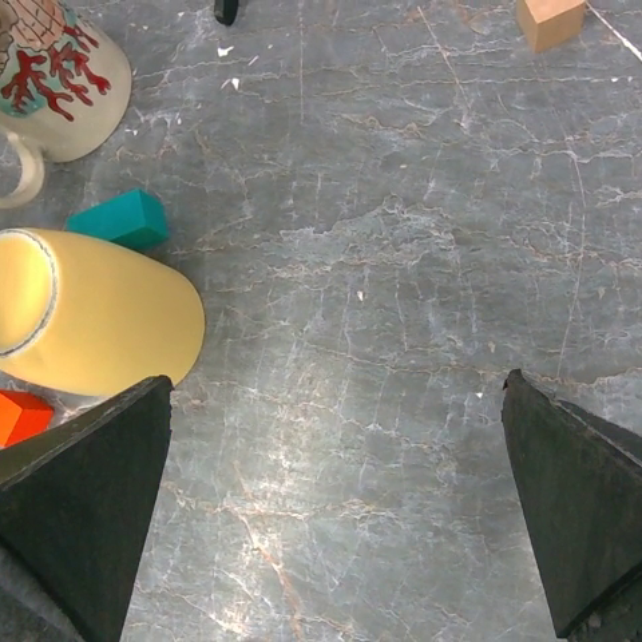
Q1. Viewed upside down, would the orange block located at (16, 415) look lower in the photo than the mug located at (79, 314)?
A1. no

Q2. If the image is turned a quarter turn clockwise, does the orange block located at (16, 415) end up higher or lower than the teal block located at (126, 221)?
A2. higher

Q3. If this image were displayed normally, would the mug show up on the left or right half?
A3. left

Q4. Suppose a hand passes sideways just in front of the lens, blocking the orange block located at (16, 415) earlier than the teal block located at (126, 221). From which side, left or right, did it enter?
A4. left

